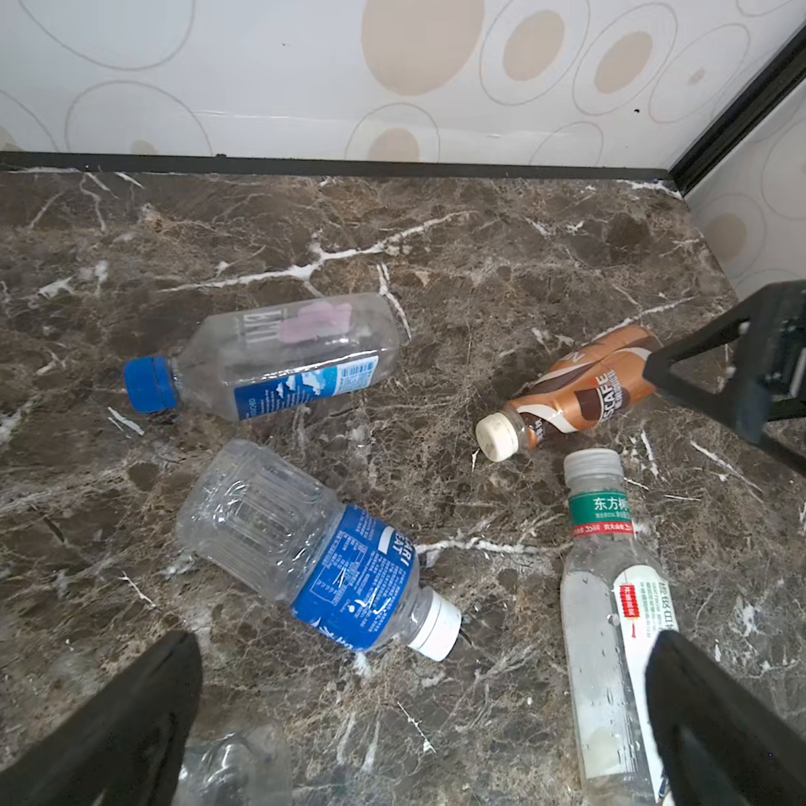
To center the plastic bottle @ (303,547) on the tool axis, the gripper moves 0.058 m left and 0.076 m down.
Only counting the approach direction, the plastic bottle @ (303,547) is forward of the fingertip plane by 0.114 m.
